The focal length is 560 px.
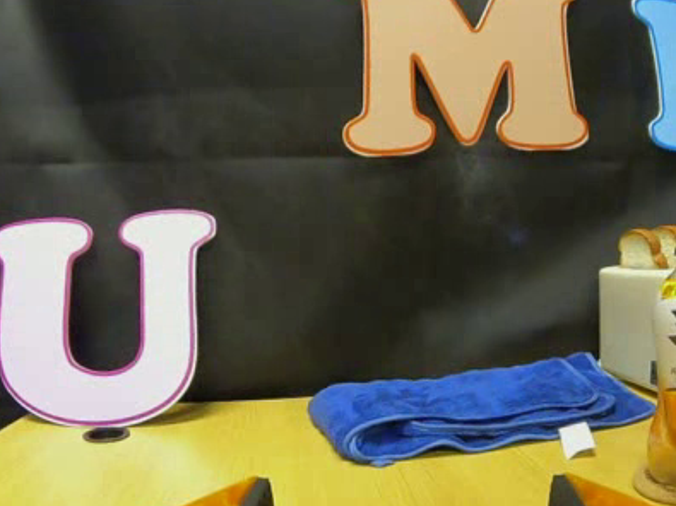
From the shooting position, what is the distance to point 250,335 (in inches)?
27.78

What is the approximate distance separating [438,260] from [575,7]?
50.2 centimetres

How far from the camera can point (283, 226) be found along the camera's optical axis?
0.702 meters

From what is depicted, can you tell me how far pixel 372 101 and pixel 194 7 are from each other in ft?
0.962

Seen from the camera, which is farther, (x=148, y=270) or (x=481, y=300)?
(x=481, y=300)

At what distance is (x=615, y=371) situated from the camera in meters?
0.683

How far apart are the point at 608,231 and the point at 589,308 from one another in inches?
5.45

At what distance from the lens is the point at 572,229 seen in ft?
2.484

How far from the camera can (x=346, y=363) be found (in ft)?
2.387

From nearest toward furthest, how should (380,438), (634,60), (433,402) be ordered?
(380,438) < (433,402) < (634,60)

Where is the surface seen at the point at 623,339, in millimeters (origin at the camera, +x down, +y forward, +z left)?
(137, 664, -386)

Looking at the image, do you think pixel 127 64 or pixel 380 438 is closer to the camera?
pixel 380 438

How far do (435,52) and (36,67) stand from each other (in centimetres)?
56.3

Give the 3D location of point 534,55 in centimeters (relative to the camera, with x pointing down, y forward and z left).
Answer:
(-32.5, 70.3, -27.6)

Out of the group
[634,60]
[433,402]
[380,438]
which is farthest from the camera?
[634,60]

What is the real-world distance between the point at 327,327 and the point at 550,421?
32.7 centimetres

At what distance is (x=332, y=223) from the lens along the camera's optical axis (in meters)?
0.706

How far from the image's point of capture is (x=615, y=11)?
72.7cm

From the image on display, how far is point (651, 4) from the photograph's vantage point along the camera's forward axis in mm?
728

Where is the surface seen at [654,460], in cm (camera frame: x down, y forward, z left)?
(16.8, 31.0, -21.6)

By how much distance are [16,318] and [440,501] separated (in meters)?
0.558

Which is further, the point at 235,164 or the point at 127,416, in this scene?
the point at 235,164

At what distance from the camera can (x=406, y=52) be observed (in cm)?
66.9
